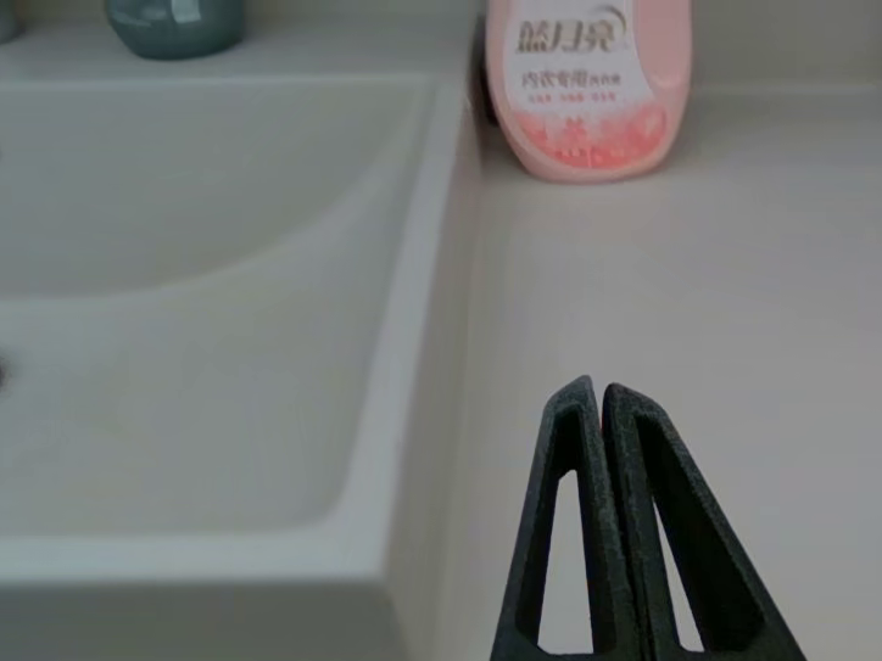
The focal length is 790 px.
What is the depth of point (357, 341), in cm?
38.2
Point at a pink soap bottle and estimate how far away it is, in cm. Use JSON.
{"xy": [585, 88], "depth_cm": 39.9}
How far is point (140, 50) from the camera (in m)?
0.435
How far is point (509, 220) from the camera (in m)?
0.409
